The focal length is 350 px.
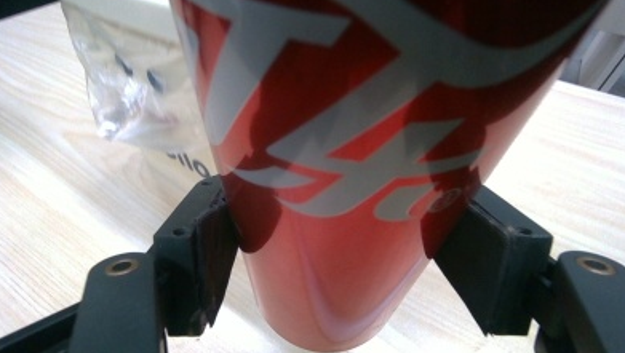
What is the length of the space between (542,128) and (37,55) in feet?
1.778

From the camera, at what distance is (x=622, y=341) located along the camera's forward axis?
4.8 centimetres

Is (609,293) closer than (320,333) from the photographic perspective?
Yes

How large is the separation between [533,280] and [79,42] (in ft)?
0.756

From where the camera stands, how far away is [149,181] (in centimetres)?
26.7

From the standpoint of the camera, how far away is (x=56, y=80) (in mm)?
352

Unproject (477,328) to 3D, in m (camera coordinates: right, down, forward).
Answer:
(0.095, 0.087, 0.204)

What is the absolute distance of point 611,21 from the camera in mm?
1202

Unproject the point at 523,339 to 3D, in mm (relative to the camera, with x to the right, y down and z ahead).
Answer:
(119, 92, 201)

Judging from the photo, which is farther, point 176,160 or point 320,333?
point 176,160

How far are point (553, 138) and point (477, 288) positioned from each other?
1.012 feet

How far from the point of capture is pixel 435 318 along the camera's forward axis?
20.6 centimetres

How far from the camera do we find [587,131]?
0.330m

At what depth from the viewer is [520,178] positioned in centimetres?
28.5

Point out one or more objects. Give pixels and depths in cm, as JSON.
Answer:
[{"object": "can", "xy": [347, 139], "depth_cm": 4.6}]

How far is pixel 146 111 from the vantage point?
182mm

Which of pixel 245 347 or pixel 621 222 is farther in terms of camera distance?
pixel 621 222

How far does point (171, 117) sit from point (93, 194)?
5.14 inches
